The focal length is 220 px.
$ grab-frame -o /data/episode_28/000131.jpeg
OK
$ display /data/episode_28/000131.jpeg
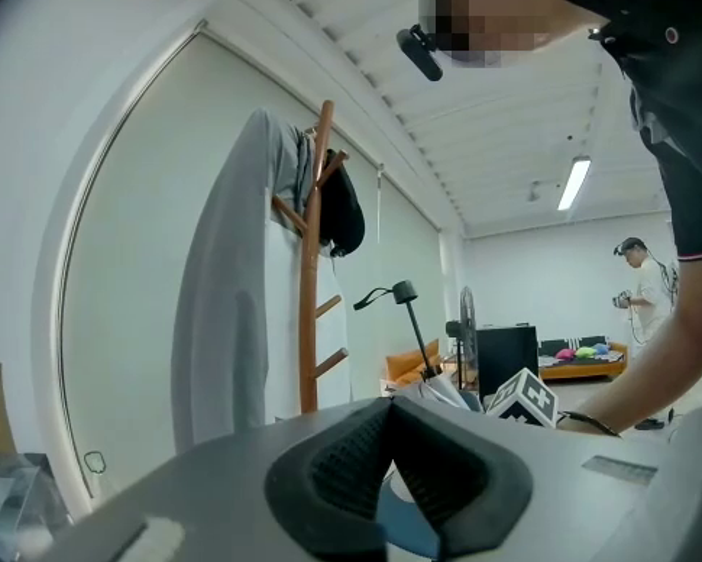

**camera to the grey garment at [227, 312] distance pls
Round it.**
The camera is separated from the grey garment at [227, 312] by 0.2 meters.

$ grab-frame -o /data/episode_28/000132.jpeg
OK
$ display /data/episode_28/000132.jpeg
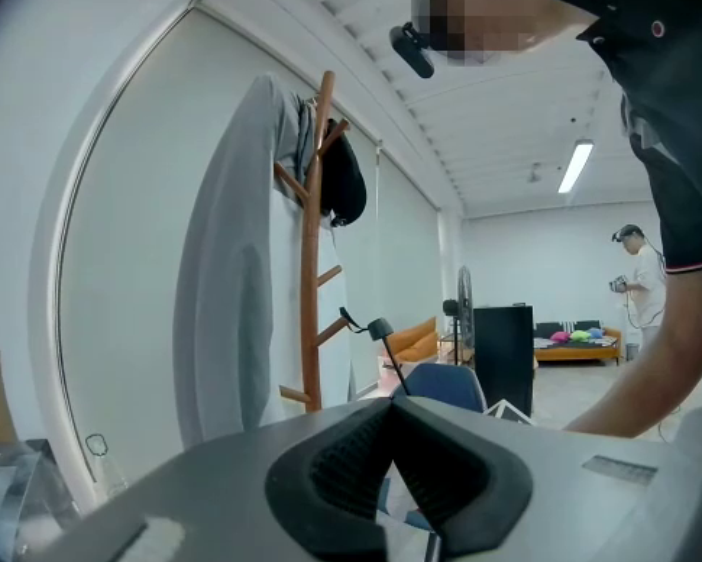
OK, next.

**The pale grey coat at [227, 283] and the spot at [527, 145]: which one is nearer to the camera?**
In this photo, of the pale grey coat at [227, 283] and the spot at [527, 145], the one closer to the camera is the pale grey coat at [227, 283].

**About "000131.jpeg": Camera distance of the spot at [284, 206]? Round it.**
Seen from the camera, the spot at [284, 206] lies at a depth of 0.4 meters.

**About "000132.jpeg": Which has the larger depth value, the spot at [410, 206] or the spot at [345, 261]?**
Looking at the spot at [410, 206] and the spot at [345, 261], the one further back is the spot at [410, 206].

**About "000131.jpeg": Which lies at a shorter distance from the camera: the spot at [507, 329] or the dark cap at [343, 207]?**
Comparing how far the spot at [507, 329] and the dark cap at [343, 207] are from the camera, the nearer is the dark cap at [343, 207].

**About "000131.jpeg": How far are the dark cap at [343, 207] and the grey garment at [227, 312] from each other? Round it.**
The dark cap at [343, 207] and the grey garment at [227, 312] sit about 0.3 meters from each other.

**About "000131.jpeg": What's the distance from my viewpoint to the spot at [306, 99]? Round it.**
The spot at [306, 99] lies at roughly 1.3 meters from the camera.

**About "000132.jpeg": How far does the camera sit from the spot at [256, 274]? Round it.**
The spot at [256, 274] appears at a camera distance of 0.2 meters.

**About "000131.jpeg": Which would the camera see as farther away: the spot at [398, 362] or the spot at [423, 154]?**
Of the spot at [398, 362] and the spot at [423, 154], the one farther from the camera is the spot at [423, 154].

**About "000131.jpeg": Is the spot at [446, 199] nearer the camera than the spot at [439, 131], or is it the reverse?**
Between the spot at [446, 199] and the spot at [439, 131], the lens is nearest to the spot at [439, 131].

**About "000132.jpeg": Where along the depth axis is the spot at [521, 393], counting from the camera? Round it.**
The spot at [521, 393] appears at a camera distance of 1.1 meters.

